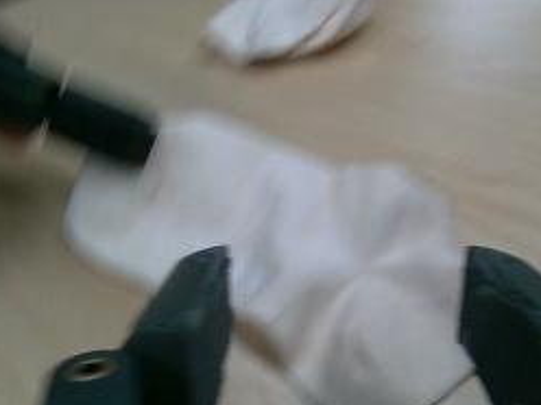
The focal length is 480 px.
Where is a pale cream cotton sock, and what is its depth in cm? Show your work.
Location: (267, 27)
Opposite edges: (206, 30), (354, 30)
Apparent size = 354 - 206 = 148 px
True size: about 9.3 cm
Distance = focal length * true size / apparent size = 480 * 9.3 / 148 = 30.2 cm
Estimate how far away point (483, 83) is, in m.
0.247
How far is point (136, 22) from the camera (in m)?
0.352
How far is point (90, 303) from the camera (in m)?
0.183
